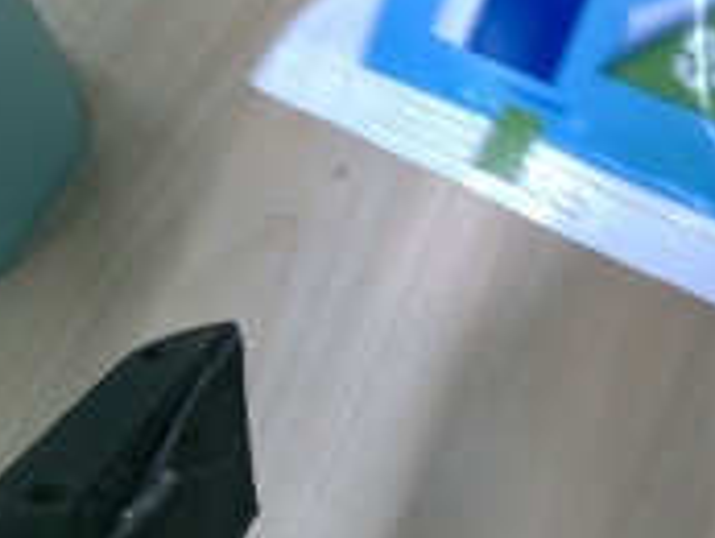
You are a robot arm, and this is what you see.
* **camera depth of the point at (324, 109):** 20 centimetres.
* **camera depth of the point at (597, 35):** 19 centimetres.
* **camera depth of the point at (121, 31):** 21 centimetres.
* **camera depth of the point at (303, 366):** 18 centimetres.
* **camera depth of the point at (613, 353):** 17 centimetres.
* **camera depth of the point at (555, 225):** 18 centimetres.
